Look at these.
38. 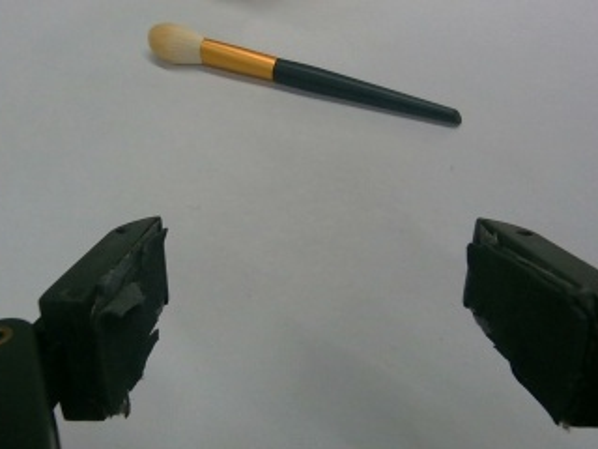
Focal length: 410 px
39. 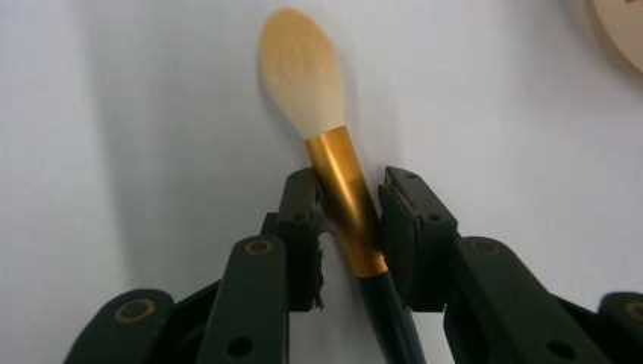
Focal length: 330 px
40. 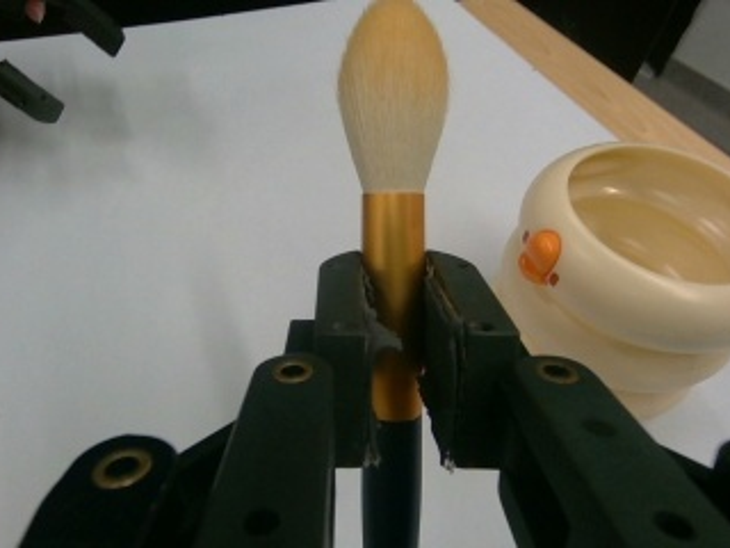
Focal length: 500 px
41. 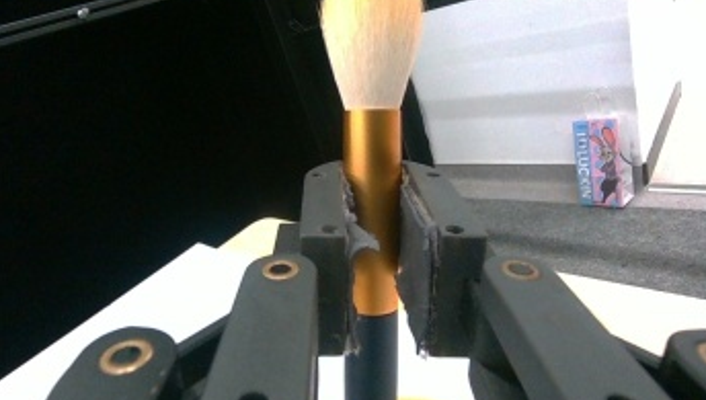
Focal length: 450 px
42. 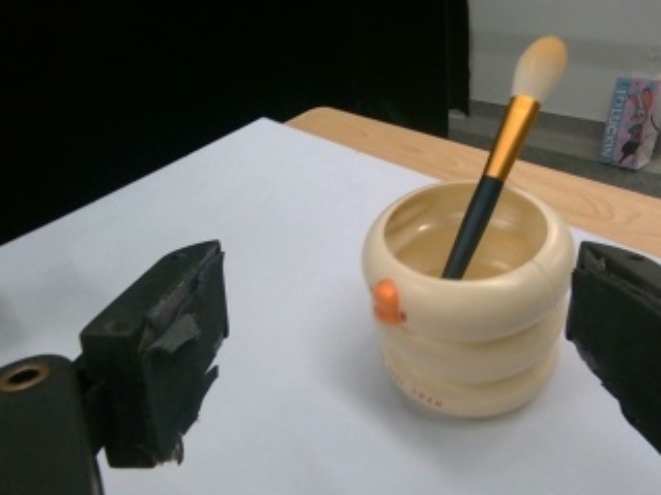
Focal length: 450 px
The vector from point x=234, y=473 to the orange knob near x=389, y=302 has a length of 13.5 cm.
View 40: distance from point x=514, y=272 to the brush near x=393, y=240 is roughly 13.7 cm
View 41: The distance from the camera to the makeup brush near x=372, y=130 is 9.5 cm.
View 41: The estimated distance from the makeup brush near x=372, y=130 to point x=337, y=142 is 138.6 cm.
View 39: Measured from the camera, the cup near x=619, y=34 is 9.8 cm away.
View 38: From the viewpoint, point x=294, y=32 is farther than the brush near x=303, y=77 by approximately 3.5 cm.
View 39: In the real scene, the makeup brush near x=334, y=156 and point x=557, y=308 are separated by 5.5 cm, point to point.
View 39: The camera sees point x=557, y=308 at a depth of 5.0 cm.
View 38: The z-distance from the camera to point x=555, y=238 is 18.5 cm.
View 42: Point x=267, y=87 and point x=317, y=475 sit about 135.9 cm from each other.
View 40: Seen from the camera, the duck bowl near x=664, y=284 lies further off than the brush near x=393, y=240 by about 8.1 cm.
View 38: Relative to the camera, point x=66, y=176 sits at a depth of 20.0 cm.
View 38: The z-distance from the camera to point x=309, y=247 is 18.1 cm.
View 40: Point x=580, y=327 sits 19.8 cm from the camera.
